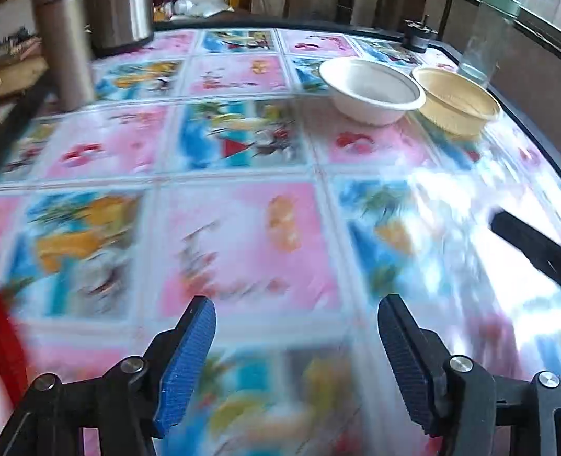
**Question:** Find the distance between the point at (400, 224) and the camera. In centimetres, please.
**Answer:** about 26.2 cm

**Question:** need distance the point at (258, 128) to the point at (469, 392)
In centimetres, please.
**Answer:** about 30.9 cm

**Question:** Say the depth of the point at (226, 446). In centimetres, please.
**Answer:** about 15.1 cm

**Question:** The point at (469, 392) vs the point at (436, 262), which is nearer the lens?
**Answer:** the point at (469, 392)

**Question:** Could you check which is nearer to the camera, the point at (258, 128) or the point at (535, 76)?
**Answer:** the point at (258, 128)

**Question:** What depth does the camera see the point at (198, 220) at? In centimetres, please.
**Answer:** about 24.7 cm

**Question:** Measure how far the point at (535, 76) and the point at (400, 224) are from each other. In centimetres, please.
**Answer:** about 126.3 cm

